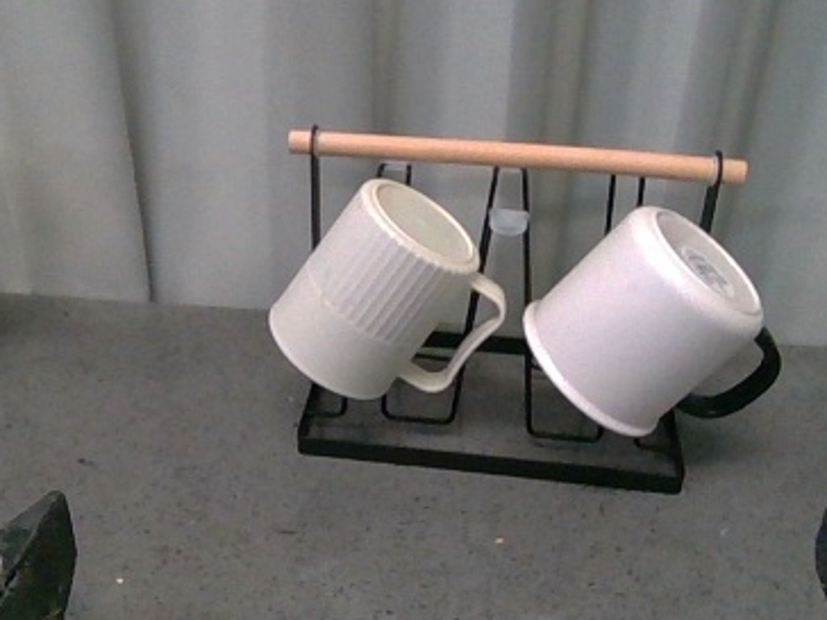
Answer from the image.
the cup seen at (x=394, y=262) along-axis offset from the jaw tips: 33 cm
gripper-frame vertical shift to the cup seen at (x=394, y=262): 14 cm down
